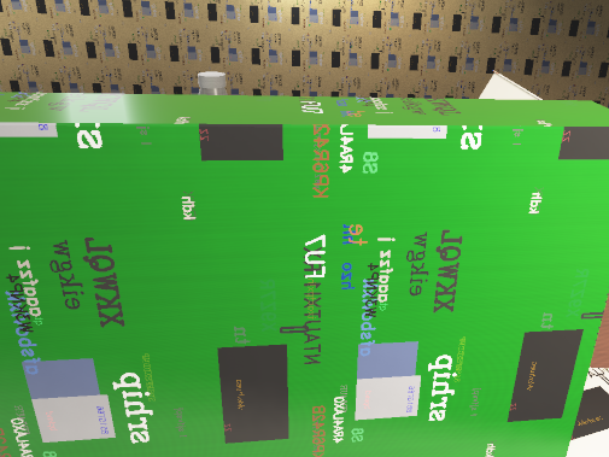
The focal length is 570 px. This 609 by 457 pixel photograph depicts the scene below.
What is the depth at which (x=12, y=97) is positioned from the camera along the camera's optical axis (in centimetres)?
24.8

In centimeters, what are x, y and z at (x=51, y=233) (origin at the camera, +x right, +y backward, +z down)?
(-9.5, -23.0, 0.2)

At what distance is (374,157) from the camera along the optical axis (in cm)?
22.1

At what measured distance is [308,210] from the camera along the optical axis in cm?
23.0

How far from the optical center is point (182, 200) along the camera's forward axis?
0.742 feet

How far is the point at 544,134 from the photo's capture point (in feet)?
0.721

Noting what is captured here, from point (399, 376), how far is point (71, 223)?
0.157 m

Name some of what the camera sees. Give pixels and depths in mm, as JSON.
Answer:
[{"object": "box", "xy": [252, 286], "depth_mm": 244}]

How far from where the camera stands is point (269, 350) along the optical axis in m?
0.258

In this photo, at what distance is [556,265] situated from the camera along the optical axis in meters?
0.246

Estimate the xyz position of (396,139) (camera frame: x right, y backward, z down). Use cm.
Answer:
(3.6, -21.9, -3.5)

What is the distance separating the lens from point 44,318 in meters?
0.246
